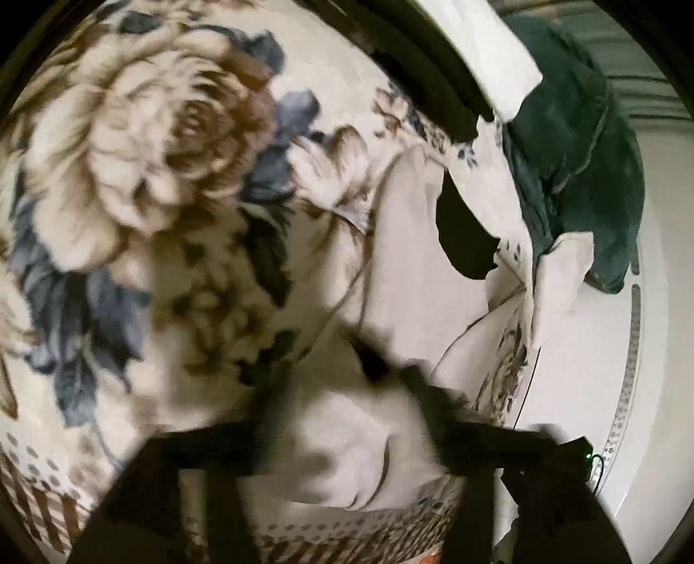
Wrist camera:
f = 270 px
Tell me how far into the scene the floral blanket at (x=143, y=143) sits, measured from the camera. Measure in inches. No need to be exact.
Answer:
The floral blanket at (x=143, y=143) sits about 4 in away.
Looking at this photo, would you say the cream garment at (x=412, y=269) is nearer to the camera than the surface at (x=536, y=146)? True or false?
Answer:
true
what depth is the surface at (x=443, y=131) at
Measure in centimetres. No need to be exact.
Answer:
I'd say 27 cm.
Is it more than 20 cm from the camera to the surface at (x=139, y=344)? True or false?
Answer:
false
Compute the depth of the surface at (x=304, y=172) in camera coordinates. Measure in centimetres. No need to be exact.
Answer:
Maybe 17 cm.
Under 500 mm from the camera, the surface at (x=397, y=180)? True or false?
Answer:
true
